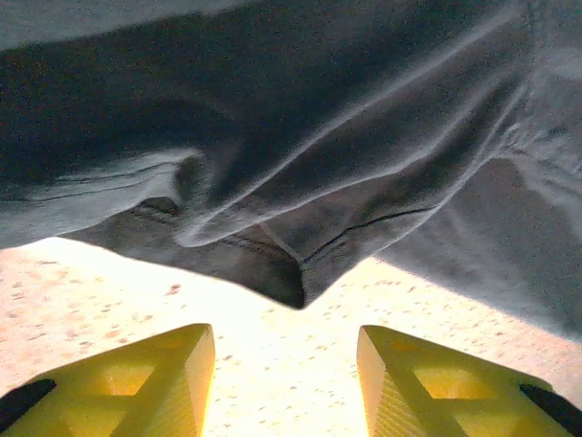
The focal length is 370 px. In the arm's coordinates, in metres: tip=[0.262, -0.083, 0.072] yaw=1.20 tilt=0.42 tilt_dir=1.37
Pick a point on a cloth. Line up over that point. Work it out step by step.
Cloth: pixel (257, 132)
Going straight down, the gripper lands at: (223, 237)
Gap right in the image ≈ 0.010 m
Gap up in the image ≈ 0.044 m
Image right, in the arm's axes = (cos(yaw), sin(yaw)) = (cos(1.20), sin(1.20)) = (0.362, 0.932)
Image up, in the arm's axes = (-sin(yaw), cos(yaw)) = (-0.932, 0.362)
Move = gap right · image right + gap up · image up = 0.010 · (0.362, 0.932) + 0.044 · (-0.932, 0.362) = (-0.037, 0.025) m
New position = tip + move = (0.262, -0.083) + (-0.037, 0.025) = (0.225, -0.058) m
Length of the move = √((-0.037)² + 0.025²) = 0.045 m
Lined up to begin with (within 0.02 m)? 0.045 ≥ 0.02, so no
